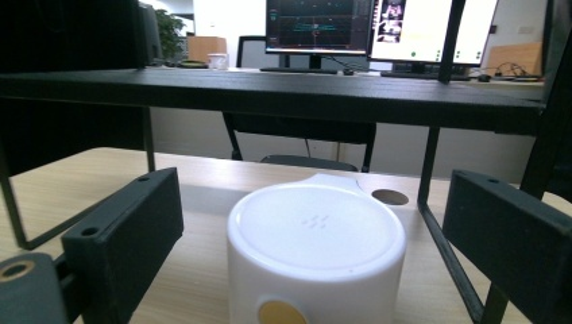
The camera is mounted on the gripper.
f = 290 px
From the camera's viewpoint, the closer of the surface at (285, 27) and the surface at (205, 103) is the surface at (205, 103).
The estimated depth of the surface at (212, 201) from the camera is 420 millimetres.
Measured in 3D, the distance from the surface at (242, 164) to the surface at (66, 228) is 288 millimetres.
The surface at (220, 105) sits 219 millimetres from the camera.
